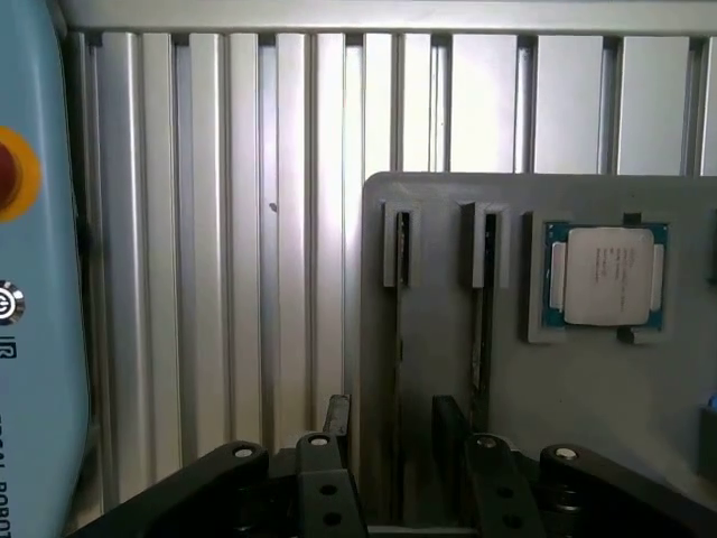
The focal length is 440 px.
required jaw opening for the processor: 2.0 inches
the processor at pixel column 605, row 275 / the ribbed metal counter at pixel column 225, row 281 distance: 6.8 inches
the ram at pixel column 400, row 337 → the grey holder at pixel column 448, row 202 length: 2.6 inches
